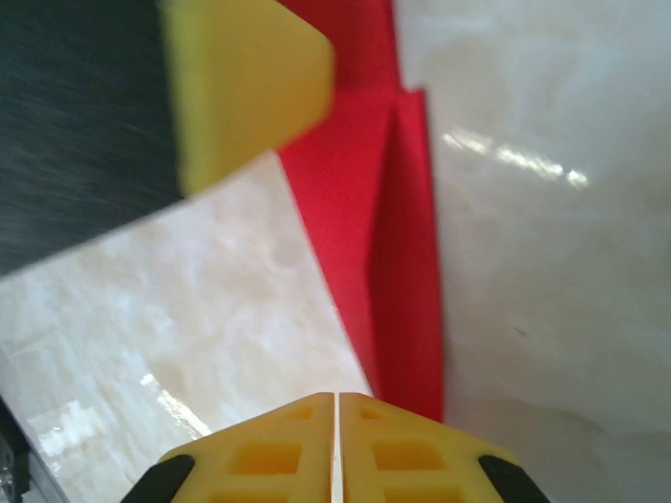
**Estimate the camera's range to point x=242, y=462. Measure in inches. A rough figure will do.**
Somewhere near 3 in.

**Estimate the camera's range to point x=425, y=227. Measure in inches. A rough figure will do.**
Somewhere near 4 in.

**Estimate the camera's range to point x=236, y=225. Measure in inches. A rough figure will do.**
Somewhere near 5 in.

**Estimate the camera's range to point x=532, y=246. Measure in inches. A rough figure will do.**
Somewhere near 3 in.

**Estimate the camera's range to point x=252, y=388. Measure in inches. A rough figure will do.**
Somewhere near 5 in.

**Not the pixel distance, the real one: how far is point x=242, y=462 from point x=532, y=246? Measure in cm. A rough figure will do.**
Around 7 cm, point to point.

